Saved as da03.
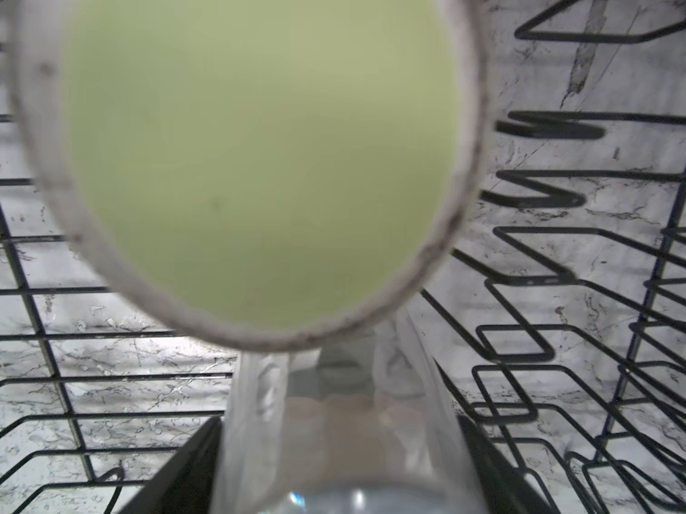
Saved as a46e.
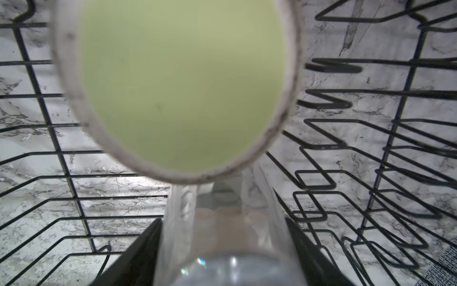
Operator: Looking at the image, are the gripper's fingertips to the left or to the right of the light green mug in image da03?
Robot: right
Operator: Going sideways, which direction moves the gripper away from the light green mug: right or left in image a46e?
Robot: right
